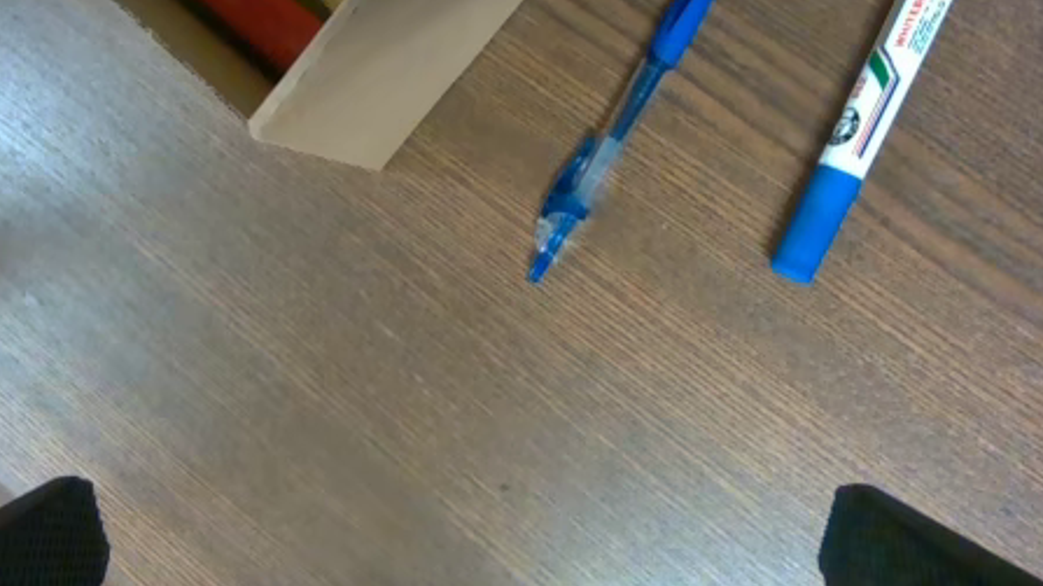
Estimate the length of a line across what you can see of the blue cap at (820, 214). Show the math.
Physical span ≈ 3.8 cm
Endpoints: (788, 278), (842, 172)
Span in pixels = sqrt((842 - 788)^2 + (278 - 172)^2) = 119 px
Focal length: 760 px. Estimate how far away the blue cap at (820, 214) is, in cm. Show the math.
Depth = focal length * physical span / span in pixels = 760 * 3.8 / 119 = 24.3 cm
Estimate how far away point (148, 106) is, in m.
0.317
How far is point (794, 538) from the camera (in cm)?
26.0
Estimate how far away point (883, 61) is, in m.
0.241
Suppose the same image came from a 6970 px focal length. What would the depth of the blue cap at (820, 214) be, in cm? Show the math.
Depth = focal length * physical span / span in pixels = 6970 * 3.8 / 119 = 222.6 cm
